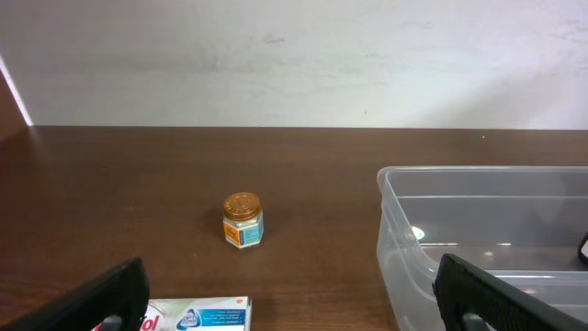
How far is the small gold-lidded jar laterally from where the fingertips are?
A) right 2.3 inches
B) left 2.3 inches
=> B)
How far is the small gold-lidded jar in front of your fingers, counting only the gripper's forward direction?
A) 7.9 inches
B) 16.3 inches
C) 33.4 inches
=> A)
